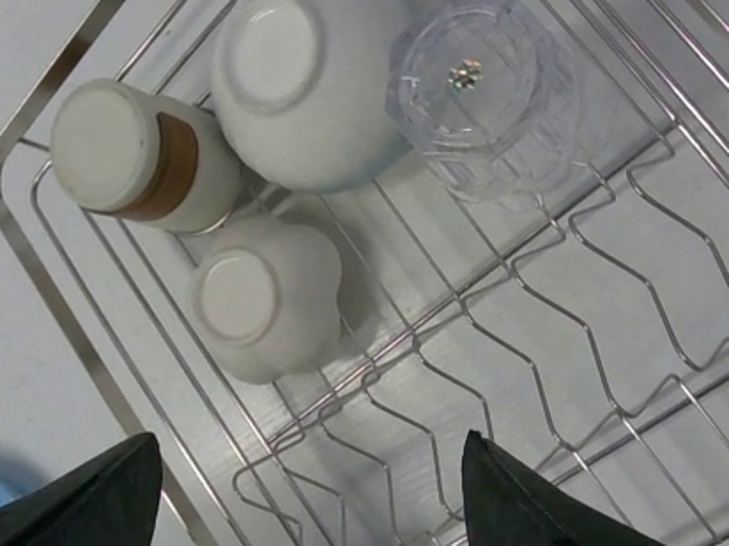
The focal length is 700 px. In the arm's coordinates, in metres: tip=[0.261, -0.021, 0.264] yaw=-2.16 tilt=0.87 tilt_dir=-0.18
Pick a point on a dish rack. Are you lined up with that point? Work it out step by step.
Dish rack: pixel (662, 333)
Spot straight below the gripper: (527, 360)
Offset right in the picture ≈ 0.067 m
Offset up in the picture ≈ 0.016 m
Picture right, in the arm's axes = (cos(yaw), sin(yaw)) = (cos(-2.16), sin(-2.16)) = (-0.556, -0.831)
Picture up, in the arm's axes = (-sin(yaw), cos(yaw)) = (0.831, -0.556)
Move = offset right · picture right + offset up · picture up = 0.067 · (-0.556, -0.831) + 0.016 · (0.831, -0.556) = (-0.024, -0.065) m
Target = tip + move = (0.261, -0.021) + (-0.024, -0.065) = (0.237, -0.086) m
Distance to move = √((-0.024)² + (-0.065)²) = 0.069 m
Lined up (within 0.02 m)? 0.069 ≥ 0.02, so no
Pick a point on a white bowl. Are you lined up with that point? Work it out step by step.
White bowl: pixel (266, 285)
Spot straight below the gripper: (527, 360)
Offset right in the picture ≈ -0.123 m
Offset up in the picture ≈ 0.040 m
Picture right, in the arm's axes = (cos(yaw), sin(yaw)) = (cos(-2.16), sin(-2.16)) = (-0.556, -0.831)
Picture up, in the arm's axes = (-sin(yaw), cos(yaw)) = (0.831, -0.556)
Move = offset right · picture right + offset up · picture up = -0.123 · (-0.556, -0.831) + 0.040 · (0.831, -0.556) = (0.102, 0.080) m
Target = tip + move = (0.261, -0.021) + (0.102, 0.080) = (0.363, 0.059) m
Distance to move = √(0.102² + 0.080²) = 0.130 m
Lined up (within 0.02 m)? 0.130 ≥ 0.02, so no
